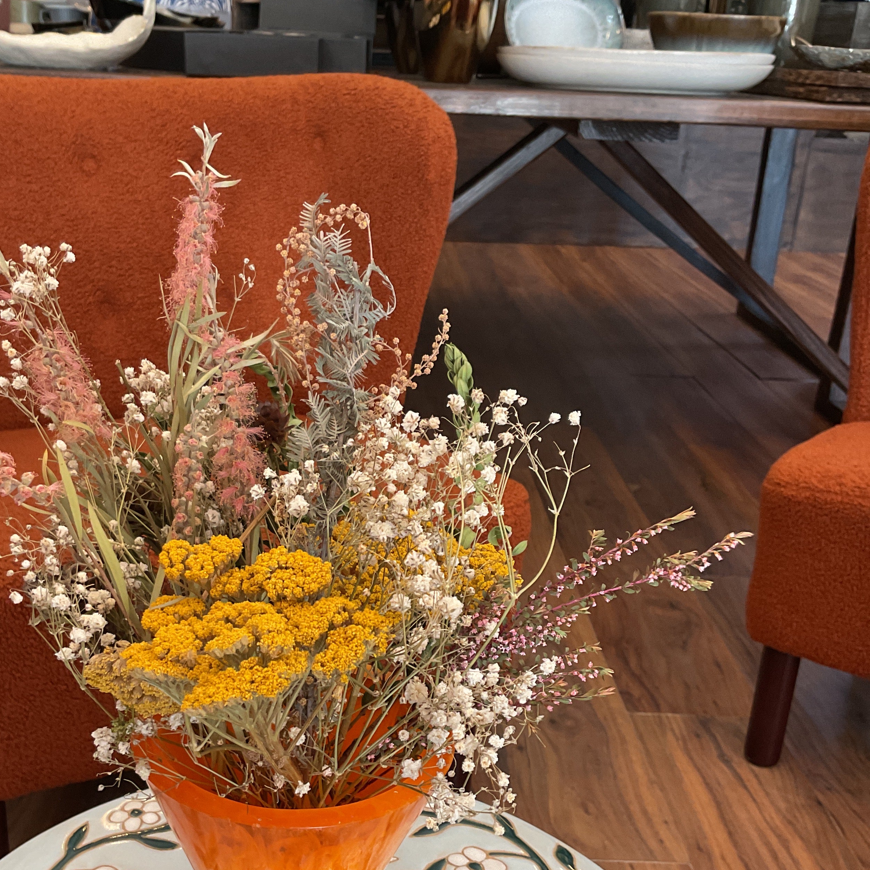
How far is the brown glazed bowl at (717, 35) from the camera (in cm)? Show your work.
Edge pixels: (649, 30), (781, 34)
True size ~ 23.2 cm
Size in the image = sqrt((781 - 649)**2 + (34 - 30)**2) = 132 px
Focal length ~ 1110 px
Depth = focal length * true size / size in the image = 1110 * 23.2 / 132 = 195.1 cm
